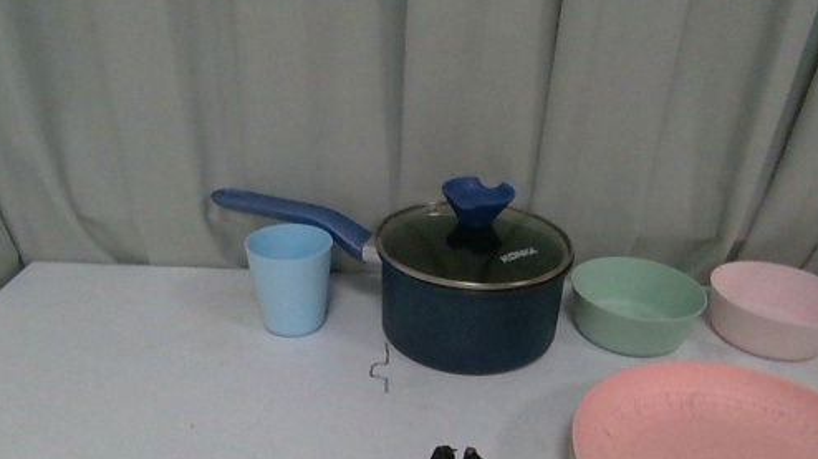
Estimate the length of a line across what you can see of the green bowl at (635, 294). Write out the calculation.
Real size ≈ 11.5 cm
Edges: (573, 307), (704, 307)
Size in the image = 704 - 573 = 131 px
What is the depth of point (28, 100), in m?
0.592
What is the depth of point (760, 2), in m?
0.530
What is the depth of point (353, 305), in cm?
65.7
